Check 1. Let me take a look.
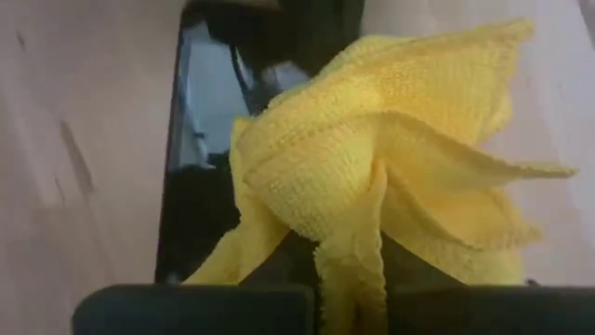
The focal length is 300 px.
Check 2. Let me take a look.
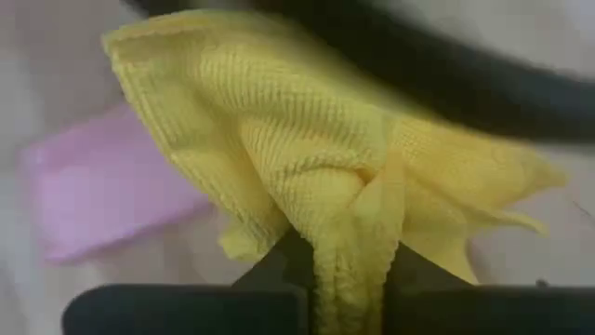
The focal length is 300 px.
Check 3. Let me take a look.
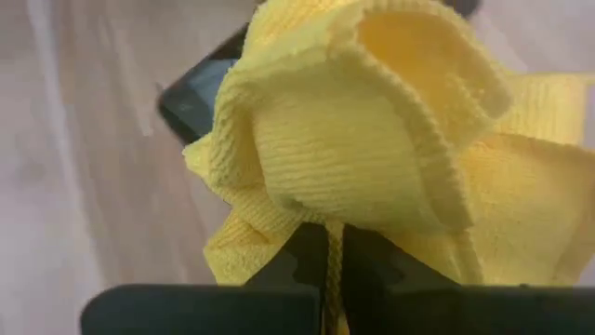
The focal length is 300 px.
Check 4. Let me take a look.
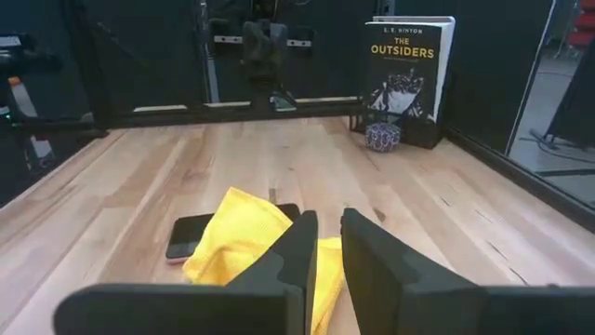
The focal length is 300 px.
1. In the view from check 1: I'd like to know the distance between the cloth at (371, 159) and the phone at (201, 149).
I'd say 6.8 cm.
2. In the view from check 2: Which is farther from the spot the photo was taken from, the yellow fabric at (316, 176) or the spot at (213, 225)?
The spot at (213, 225) is further.
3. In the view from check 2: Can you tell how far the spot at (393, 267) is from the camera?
The camera is 6.5 cm from the spot at (393, 267).
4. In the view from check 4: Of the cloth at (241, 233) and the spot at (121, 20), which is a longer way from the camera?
The spot at (121, 20), by depth.
